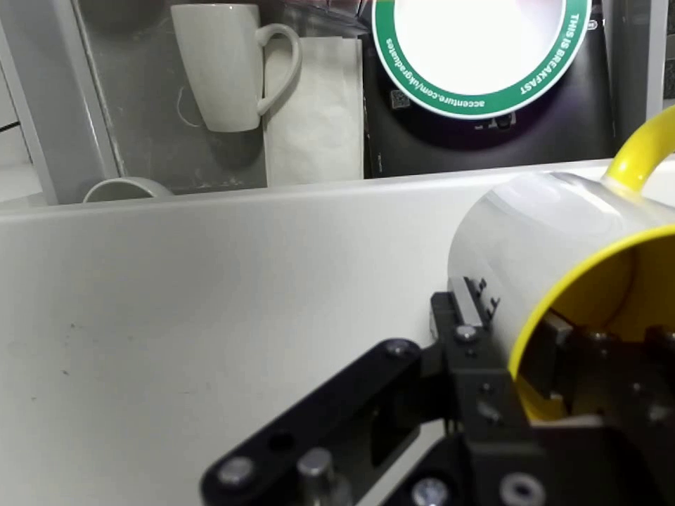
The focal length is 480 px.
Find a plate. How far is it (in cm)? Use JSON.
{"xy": [477, 55], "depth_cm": 38.3}
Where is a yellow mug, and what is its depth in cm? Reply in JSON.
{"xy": [570, 247], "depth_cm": 12.2}
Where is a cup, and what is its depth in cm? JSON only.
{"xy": [220, 36], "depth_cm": 39.1}
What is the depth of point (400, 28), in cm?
38.5
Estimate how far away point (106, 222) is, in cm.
30.8
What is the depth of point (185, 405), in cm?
34.3
